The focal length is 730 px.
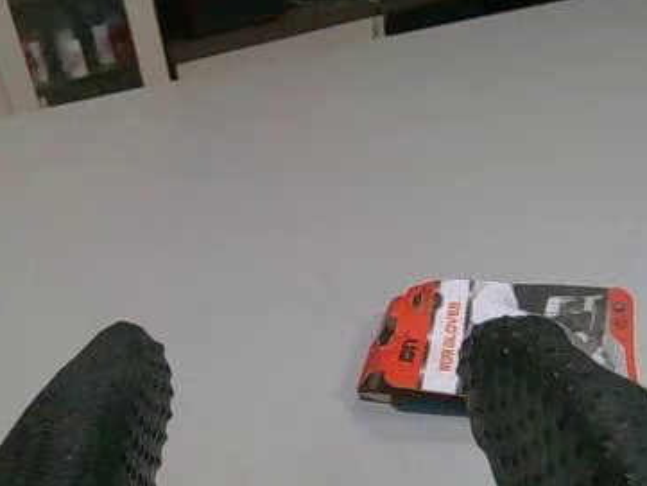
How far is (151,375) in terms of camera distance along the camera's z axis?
0.089 meters

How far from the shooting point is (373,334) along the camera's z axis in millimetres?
289

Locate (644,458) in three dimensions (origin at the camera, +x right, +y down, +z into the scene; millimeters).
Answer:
(29, 20, 67)

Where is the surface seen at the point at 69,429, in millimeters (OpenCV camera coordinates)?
(-25, 19, 69)

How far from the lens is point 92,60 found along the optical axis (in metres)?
1.416

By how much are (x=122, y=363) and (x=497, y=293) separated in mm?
217

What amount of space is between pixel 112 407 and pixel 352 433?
0.572 ft

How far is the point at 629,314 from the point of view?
269mm

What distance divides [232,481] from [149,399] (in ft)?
0.486

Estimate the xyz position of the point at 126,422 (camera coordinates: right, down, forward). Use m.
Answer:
(-0.021, 0.019, 0.076)

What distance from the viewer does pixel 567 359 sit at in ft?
0.276

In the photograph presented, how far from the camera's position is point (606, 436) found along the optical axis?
2.76 inches

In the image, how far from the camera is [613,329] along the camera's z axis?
264 mm

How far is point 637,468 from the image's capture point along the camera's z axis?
67 mm

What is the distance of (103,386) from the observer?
0.078m
